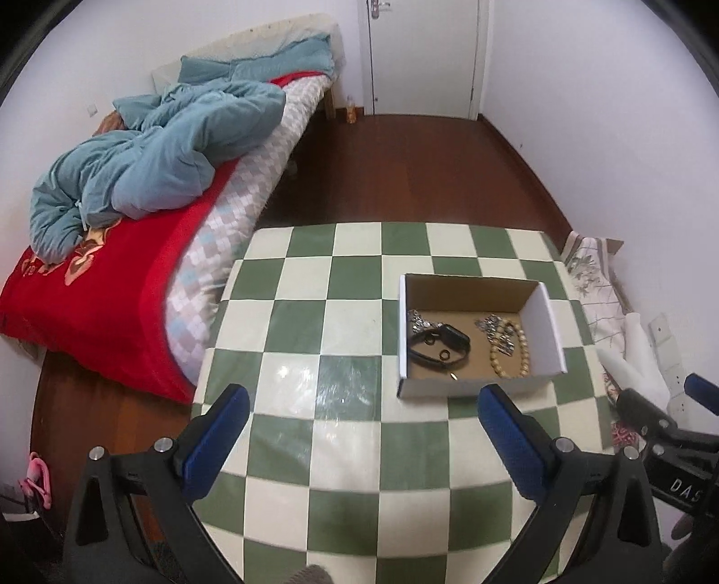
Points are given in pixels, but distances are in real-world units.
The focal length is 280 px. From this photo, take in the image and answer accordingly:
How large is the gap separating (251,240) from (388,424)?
0.372 m

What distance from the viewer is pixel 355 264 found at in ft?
1.343

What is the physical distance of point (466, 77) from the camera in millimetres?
1547

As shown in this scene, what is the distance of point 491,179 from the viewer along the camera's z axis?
4.320ft

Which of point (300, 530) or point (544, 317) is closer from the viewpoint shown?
point (300, 530)

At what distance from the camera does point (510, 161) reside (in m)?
1.448

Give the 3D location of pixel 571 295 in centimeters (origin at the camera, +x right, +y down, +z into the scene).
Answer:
(34.3, 0.1, 35.3)

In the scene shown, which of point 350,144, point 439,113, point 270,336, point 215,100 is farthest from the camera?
point 439,113

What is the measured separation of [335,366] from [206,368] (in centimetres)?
17.8

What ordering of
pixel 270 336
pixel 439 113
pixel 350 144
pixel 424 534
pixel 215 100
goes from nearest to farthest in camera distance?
pixel 424 534, pixel 270 336, pixel 215 100, pixel 350 144, pixel 439 113

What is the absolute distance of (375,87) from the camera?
1.710 meters

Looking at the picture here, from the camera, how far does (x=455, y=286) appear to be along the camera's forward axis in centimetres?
31.1

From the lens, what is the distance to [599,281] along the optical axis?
0.605 metres

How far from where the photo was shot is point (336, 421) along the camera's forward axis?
282mm

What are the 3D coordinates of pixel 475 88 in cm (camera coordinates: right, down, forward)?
(90.5, -163.2, 161.8)

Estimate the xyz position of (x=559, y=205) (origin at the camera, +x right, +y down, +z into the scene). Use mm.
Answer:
(973, -435, 1043)

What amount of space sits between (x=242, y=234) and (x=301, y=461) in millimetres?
429

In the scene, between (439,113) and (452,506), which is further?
(439,113)

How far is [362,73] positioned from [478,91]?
92.7 centimetres

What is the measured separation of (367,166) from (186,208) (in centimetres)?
113.7

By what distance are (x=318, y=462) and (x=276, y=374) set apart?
117 millimetres

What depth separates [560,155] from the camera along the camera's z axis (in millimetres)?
948

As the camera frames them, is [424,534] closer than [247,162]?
Yes
